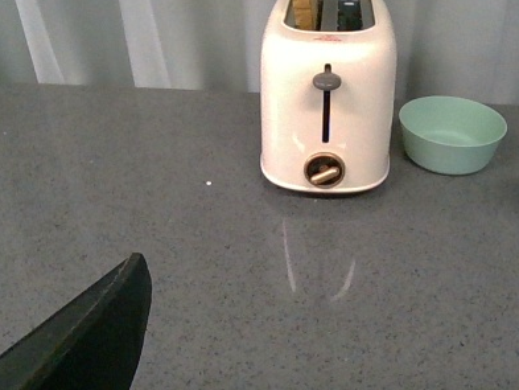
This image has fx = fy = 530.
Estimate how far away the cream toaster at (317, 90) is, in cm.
48.6
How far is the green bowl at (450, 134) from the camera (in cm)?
62.0
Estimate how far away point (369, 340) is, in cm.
38.8
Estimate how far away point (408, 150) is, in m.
0.59
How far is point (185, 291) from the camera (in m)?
0.43
